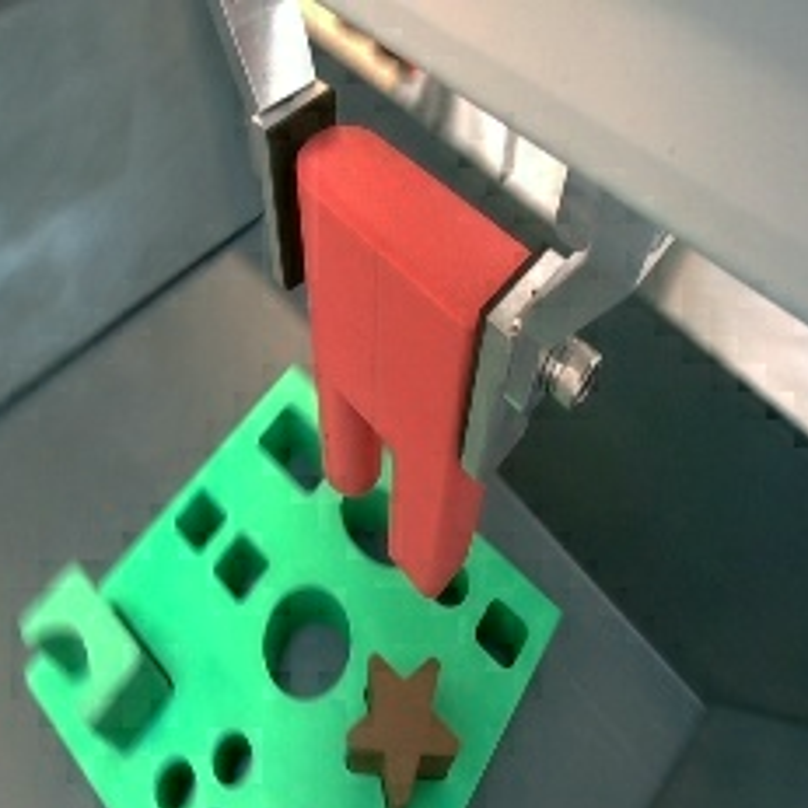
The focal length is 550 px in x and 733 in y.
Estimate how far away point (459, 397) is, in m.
0.125
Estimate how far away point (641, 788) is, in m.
0.337
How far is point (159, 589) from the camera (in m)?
0.340
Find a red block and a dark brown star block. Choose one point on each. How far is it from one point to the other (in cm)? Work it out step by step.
Red block: pixel (404, 271), depth ≈ 12.0 cm
Dark brown star block: pixel (400, 739), depth ≈ 25.6 cm
Gap across the image ≈ 13.3 cm
Depth gap = 25.6 − 12.0 = 13.6 cm
Distance = √(gap across the image² + depth gap²) = √(13.3² + 13.6²) = 19.0 cm
